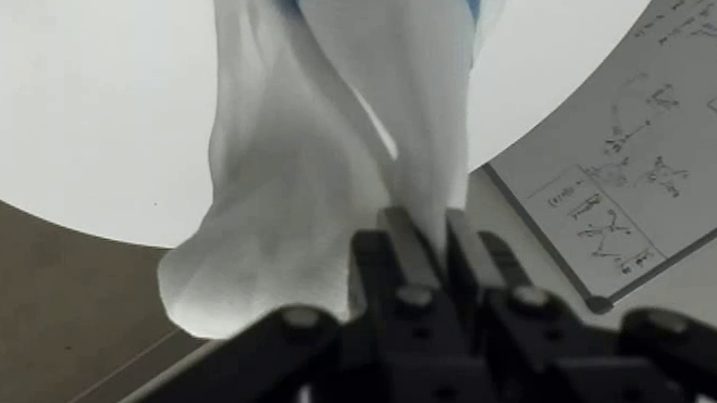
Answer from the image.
[INFO] real distance the spot at (660, 181) to the spot at (443, 175) (millimetres): 1588
[INFO] real distance the spot at (25, 357) to the spot at (85, 378) (millimetres): 199
[INFO] real distance the spot at (680, 349) to the spot at (506, 87) (millimetres): 844
[INFO] viewer distance to the spot at (367, 129) (millimetres): 187
[INFO] measured depth of the spot at (680, 349) (millimetres): 123
[INFO] deeper object, the spot at (85, 378) vs the spot at (660, 181): spot at (85, 378)
[INFO] the spot at (443, 175)-to-spot at (25, 357) depth gap (millimetres): 1884
